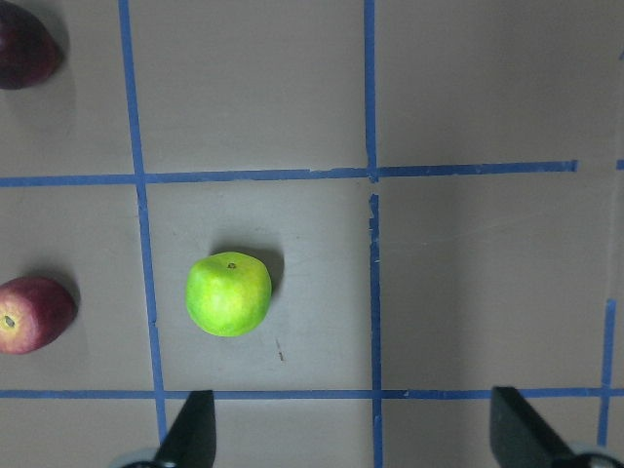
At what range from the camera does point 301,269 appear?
0.47 m

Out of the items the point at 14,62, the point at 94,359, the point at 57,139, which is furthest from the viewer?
the point at 94,359

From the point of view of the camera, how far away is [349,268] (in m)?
0.47

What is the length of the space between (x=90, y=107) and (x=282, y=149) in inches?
7.79

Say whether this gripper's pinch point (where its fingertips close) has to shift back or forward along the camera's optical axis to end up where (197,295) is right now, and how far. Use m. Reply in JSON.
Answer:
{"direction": "forward", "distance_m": 0.246}

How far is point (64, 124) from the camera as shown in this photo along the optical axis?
45.8 centimetres

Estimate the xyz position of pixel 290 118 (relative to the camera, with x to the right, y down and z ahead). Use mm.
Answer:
(-24, -116, 446)

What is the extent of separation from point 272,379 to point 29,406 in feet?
0.92

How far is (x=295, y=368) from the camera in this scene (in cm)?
48.9

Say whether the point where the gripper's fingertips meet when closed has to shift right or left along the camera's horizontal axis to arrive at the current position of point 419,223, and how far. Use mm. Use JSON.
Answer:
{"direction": "right", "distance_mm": 94}

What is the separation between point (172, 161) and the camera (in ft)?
1.51

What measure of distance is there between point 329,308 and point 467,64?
0.907 feet

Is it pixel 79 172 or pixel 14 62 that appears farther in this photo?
pixel 79 172

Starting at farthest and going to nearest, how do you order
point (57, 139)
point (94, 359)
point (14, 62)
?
point (94, 359), point (57, 139), point (14, 62)

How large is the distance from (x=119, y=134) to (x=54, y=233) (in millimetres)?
129

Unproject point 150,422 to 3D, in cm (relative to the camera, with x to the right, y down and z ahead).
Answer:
(-18.4, 21.0, 50.8)

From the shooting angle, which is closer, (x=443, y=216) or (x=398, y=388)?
(x=443, y=216)

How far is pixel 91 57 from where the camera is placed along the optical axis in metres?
0.45

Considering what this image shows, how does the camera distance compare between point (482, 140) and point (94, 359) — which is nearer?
point (482, 140)

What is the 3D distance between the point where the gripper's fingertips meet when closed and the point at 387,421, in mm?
369

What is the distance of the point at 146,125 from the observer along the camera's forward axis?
454 mm

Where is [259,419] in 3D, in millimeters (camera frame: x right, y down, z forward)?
(-61, 203, 500)

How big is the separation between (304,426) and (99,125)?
15.14 inches

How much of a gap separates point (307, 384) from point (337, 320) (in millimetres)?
80

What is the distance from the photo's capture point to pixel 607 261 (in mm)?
453

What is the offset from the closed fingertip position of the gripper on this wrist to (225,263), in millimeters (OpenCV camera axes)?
(-96, -31, 266)

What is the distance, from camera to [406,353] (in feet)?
1.57
